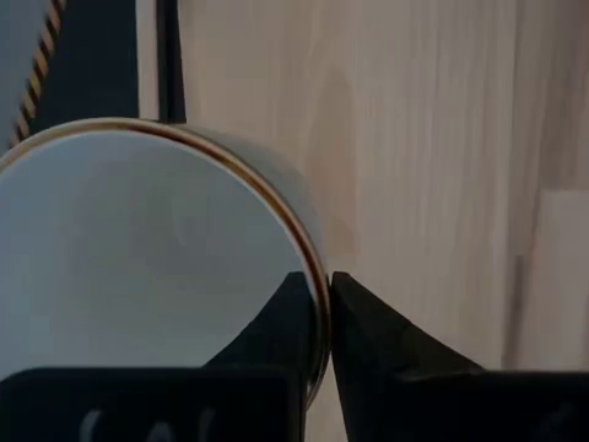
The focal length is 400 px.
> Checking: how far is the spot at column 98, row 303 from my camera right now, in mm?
134 mm
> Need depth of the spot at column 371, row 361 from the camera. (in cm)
6.8 cm
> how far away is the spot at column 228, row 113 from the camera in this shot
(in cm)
24.9 cm
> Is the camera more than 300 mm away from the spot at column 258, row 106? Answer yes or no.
no
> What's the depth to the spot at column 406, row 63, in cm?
23.2 cm
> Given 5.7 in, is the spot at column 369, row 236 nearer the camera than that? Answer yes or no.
no
